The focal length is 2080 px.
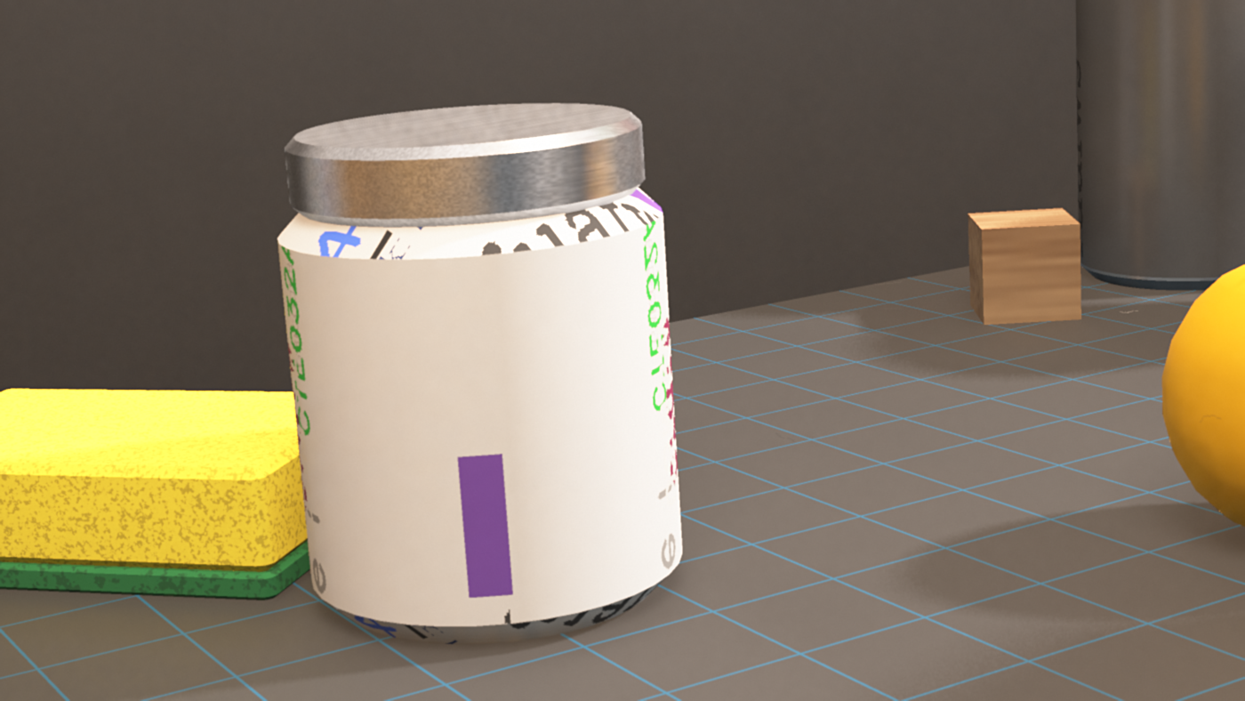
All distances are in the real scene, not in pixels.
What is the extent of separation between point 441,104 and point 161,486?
21.70 inches

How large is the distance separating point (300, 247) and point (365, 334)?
0.077 ft

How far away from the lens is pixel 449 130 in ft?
1.340

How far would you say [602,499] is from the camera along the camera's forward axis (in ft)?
1.321

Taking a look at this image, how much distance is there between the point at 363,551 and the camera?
1.328 feet

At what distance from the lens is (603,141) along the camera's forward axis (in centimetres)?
39.6

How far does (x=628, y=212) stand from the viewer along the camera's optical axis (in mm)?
405

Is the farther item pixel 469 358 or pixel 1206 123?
pixel 1206 123

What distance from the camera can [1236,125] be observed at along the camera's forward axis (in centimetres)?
66.8

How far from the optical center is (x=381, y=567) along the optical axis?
403mm

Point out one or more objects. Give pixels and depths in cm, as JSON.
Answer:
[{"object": "sponge", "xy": [151, 493], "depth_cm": 44.1}, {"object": "jar", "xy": [481, 369], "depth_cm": 38.9}]

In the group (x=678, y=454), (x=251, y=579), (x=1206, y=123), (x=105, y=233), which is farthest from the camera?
(x=105, y=233)

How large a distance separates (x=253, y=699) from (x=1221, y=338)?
20.2 centimetres

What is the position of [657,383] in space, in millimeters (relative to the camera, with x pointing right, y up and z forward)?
(7, -7, 414)

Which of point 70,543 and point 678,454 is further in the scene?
point 678,454

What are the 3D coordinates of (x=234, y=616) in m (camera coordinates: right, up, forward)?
(-0.081, -0.055, 0.432)

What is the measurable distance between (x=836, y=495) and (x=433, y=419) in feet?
0.428

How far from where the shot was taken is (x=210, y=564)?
1.446 feet
